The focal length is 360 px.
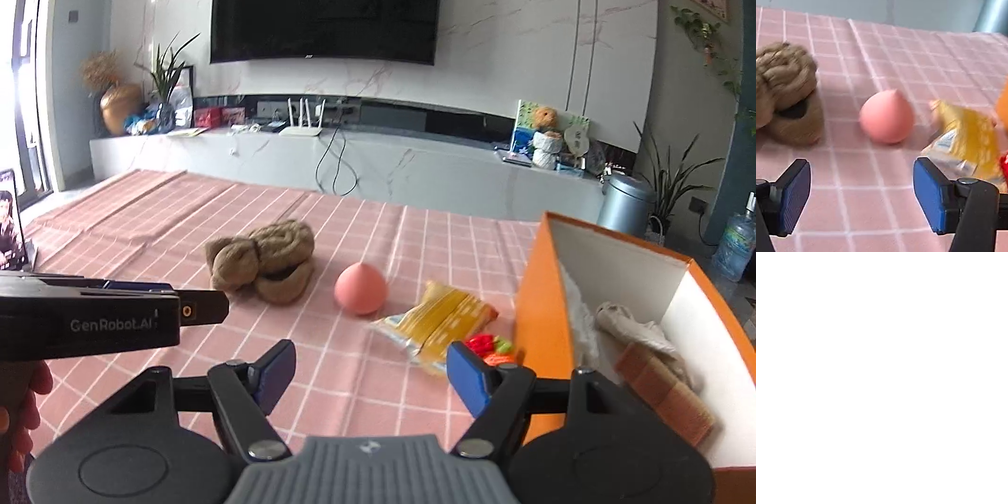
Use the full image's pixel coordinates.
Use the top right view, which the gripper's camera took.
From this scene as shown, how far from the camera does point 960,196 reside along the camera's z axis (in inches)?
4.18

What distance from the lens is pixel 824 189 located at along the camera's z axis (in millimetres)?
292

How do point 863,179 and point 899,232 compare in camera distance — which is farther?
point 863,179

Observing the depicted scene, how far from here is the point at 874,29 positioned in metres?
0.598

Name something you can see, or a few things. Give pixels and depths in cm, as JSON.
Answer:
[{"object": "yellow packet", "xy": [966, 140], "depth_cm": 34.0}, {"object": "metal bin", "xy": [1005, 7], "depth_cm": 154.9}, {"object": "pink peach-shaped soft toy", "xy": [886, 116], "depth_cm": 33.9}]

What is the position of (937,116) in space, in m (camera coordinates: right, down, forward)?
(0.063, -0.010, 0.402)

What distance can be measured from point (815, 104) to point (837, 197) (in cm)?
10.1

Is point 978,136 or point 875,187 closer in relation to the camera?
point 875,187

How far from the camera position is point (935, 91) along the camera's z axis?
0.477m

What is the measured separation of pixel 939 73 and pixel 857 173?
26.0 cm

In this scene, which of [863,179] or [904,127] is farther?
[904,127]

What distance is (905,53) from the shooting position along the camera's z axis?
1.812 feet

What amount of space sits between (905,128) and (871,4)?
1.376 meters

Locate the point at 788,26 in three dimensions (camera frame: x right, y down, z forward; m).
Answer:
(-0.144, -0.150, 0.521)

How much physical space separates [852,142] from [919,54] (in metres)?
0.265

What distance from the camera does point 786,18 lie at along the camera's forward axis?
546 millimetres

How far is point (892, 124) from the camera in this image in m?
0.342

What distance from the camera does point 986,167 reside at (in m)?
0.327
